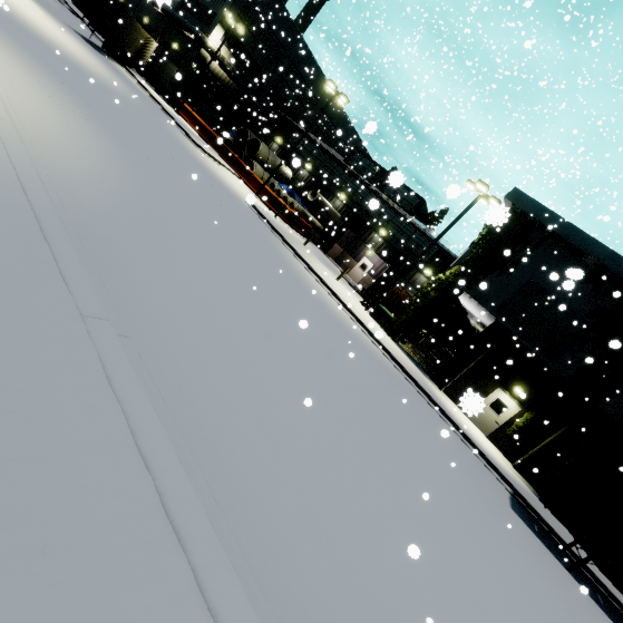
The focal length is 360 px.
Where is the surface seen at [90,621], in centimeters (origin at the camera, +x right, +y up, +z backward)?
(-129, -181, -196)

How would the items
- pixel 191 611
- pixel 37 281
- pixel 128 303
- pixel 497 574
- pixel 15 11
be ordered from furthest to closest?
pixel 15 11 > pixel 497 574 > pixel 128 303 > pixel 37 281 > pixel 191 611

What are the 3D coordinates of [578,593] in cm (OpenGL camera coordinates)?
(809, -855, -1067)

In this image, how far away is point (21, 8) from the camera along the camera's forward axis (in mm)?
18359

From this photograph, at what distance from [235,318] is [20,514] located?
5.71m

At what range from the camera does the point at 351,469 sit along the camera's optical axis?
6273 millimetres

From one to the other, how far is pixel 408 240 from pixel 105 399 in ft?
107

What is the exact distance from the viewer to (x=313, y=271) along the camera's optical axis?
20.9 m

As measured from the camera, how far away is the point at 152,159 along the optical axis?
13580mm

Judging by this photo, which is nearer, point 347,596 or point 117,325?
point 347,596

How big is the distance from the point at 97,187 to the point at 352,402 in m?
7.70

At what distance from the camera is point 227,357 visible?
6.14m

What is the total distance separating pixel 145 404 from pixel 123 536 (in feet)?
4.29

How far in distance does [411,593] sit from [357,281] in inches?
1298

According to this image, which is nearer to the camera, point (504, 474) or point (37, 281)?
point (37, 281)

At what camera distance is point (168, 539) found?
105 inches

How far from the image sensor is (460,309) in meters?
30.4

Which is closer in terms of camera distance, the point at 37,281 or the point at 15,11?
the point at 37,281

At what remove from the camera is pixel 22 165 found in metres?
5.44

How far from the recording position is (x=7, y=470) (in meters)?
2.24

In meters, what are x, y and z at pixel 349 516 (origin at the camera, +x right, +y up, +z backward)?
(0.55, -3.01, -5.11)

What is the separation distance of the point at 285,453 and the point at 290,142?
4234 centimetres

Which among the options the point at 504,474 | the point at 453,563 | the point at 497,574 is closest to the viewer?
the point at 453,563
